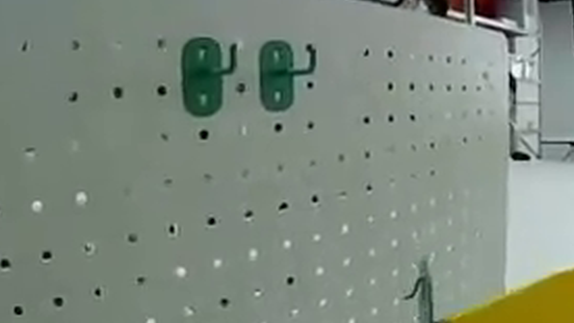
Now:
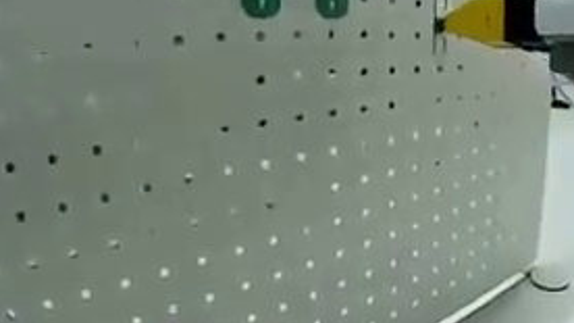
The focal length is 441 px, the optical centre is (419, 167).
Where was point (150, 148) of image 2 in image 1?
[101, 252]
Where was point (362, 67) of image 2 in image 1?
[311, 158]
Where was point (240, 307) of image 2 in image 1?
out of view
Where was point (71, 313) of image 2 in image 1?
out of view
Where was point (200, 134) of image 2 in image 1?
[150, 237]
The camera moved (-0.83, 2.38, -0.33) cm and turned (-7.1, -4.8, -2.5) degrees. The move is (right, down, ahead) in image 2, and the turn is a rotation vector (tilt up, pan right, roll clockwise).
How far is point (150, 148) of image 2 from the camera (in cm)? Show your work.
Same point in image 1: (101, 252)
Lens distortion: too large to triangulate
Estimated depth ≈ 20.6 cm
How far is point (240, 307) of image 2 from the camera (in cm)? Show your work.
Same point in image 1: out of view, so can't triangulate
Estimated depth ≈ 26.3 cm
